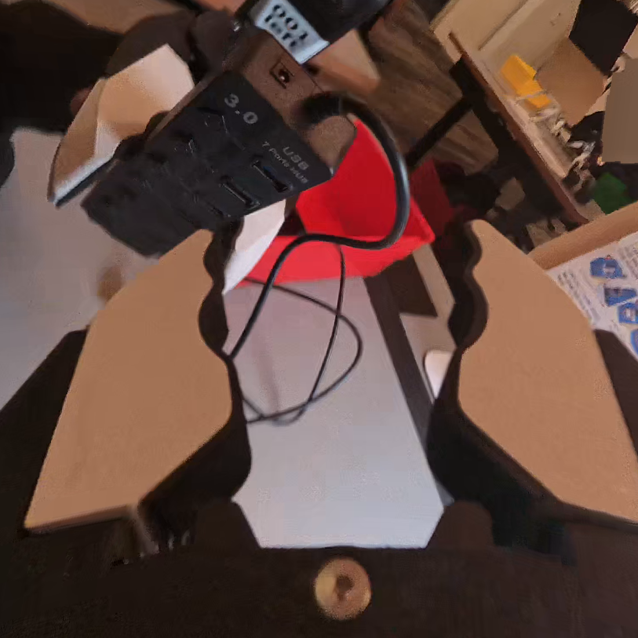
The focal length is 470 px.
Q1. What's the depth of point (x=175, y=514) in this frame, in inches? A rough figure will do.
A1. The depth is 3 in.

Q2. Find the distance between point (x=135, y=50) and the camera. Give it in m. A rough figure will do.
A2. Somewhere near 0.19 m.

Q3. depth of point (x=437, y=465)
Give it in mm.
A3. It's roughly 82 mm from the lens.

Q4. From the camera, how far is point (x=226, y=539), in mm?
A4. It's roughly 61 mm from the lens.

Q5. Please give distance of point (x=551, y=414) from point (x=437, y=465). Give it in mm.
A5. About 21 mm.

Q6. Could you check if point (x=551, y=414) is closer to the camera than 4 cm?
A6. No

